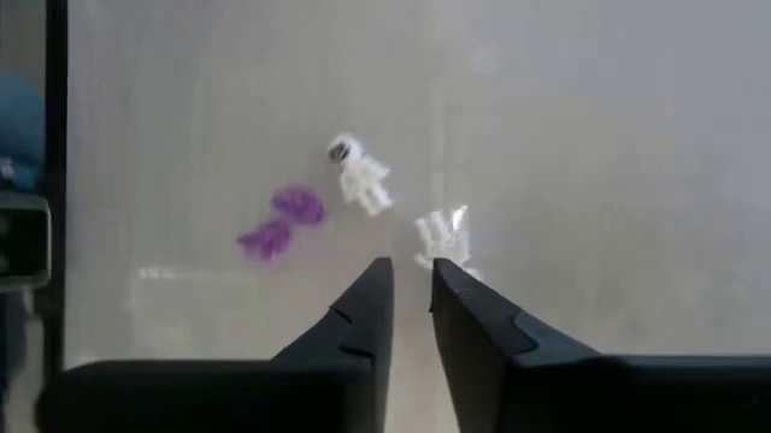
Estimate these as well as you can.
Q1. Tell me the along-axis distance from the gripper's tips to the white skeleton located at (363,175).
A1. around 53 millimeters

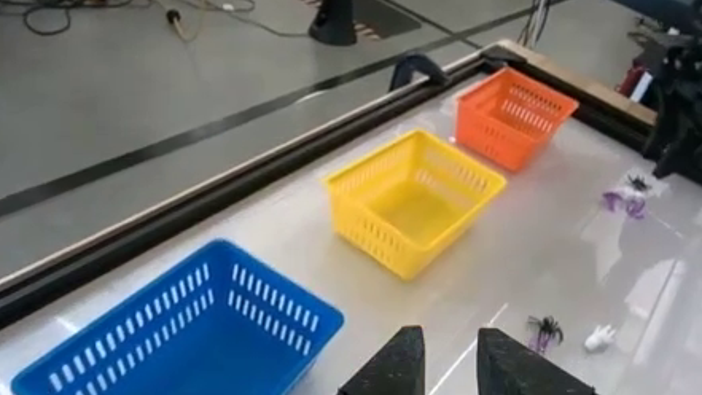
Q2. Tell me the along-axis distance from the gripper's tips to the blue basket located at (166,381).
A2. around 196 millimeters

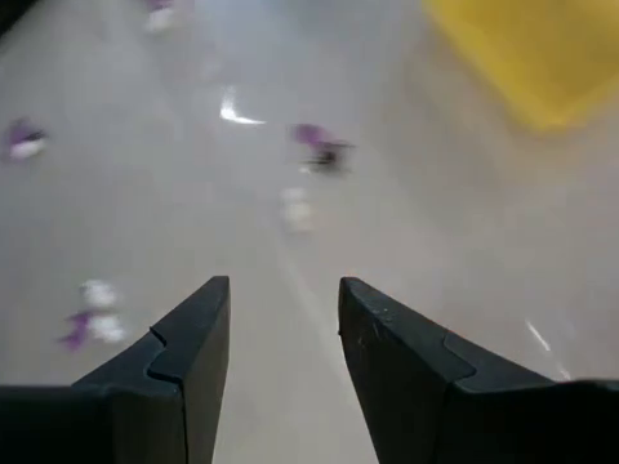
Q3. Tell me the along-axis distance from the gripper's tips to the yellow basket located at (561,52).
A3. around 202 millimeters

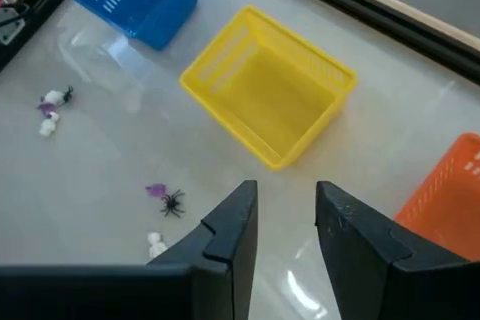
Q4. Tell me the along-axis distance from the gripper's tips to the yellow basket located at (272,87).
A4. around 271 millimeters

